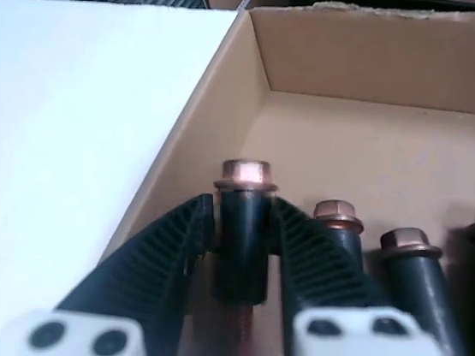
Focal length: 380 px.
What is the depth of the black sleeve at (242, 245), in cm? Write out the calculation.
Real span ≈ 3.5 cm
Edges: (238, 304), (246, 191)
Apparent span = √((246 − 238)² + (304 − 191)²) = 113 px
Depth = focal length × real span ÷ apparent span = 380 × 3.5 ÷ 113 = 11.8 cm
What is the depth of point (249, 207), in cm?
12.4
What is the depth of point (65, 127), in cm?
21.7
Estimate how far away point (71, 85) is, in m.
0.240
